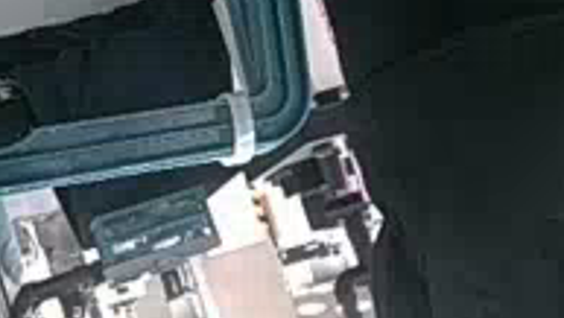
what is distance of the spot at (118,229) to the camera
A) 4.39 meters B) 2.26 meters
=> B)
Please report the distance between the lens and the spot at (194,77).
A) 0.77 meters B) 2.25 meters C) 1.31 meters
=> B)
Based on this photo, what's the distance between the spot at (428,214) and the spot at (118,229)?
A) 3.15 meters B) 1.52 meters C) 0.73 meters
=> B)
